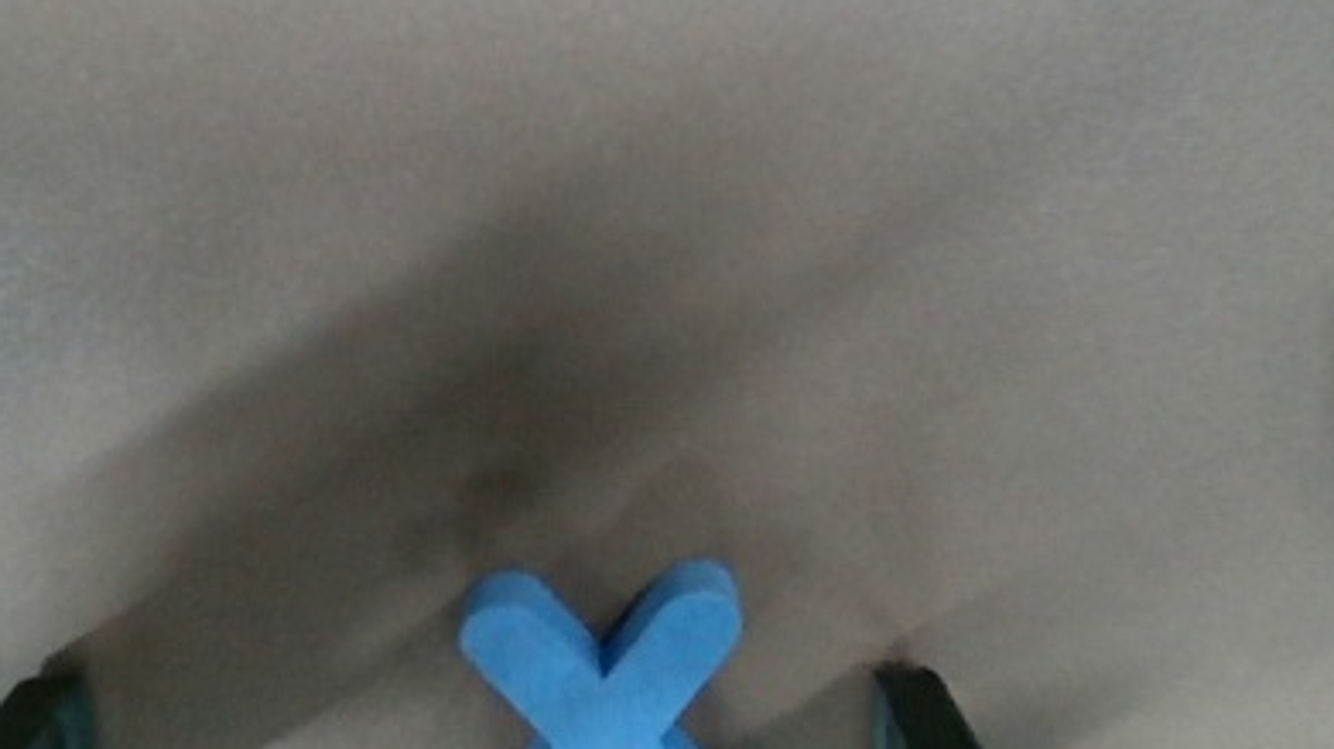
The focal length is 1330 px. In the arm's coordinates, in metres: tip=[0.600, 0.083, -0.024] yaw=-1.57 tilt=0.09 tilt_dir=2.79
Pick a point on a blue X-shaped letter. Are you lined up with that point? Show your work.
Blue X-shaped letter: pixel (607, 702)
Going straight down, the gripper lands at: (484, 692)
Offset right in the image ≈ 0.015 m
Offset up in the image ≈ 0.013 m
Image right, in the arm's axes = (cos(yaw), sin(yaw)) = (cos(-1.57), sin(-1.57)) = (0.001, -1.000)
Image up, in the arm's axes = (-sin(yaw), cos(yaw)) = (1.000, 0.001)
Move = offset right · image right + offset up · image up = 0.015 · (0.001, -1.000) + 0.013 · (1.000, 0.001) = (0.013, -0.015) m
Target = tip + move = (0.600, 0.083) + (0.013, -0.015) = (0.613, 0.068) m
Distance to move = √(0.013² + (-0.015)²) = 0.01985 m
Lined up (within 0.02 m)? 0.01985 < 0.02, so yes
